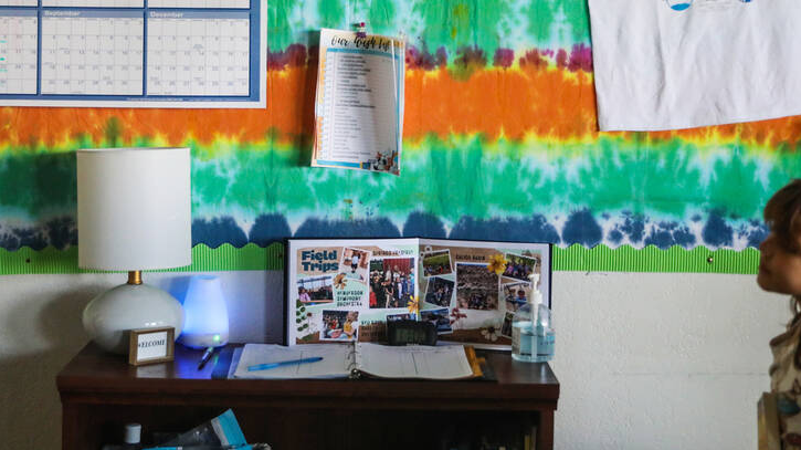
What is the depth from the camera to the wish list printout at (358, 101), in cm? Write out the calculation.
Opposite edges: (362, 32), (355, 169)
Real span across the line of sight ≈ 29.3 cm
Span in pixels = √((362 − 355)² + (169 − 32)²) = 137 px
Focal length ≈ 980 px
Distance from the camera = focal length × real span / span in pixels = 980 × 29.3 / 137 = 209.6 cm
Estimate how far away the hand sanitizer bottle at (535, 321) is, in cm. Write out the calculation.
Opposite edges: (535, 280), (534, 362)
Real span across the line of sight ≈ 16.5 cm
Span in pixels = √((535 − 534)² + (362 − 280)²) = 82 px
Distance from the camera = focal length × real span / span in pixels = 980 × 16.5 / 82 = 197.2 cm
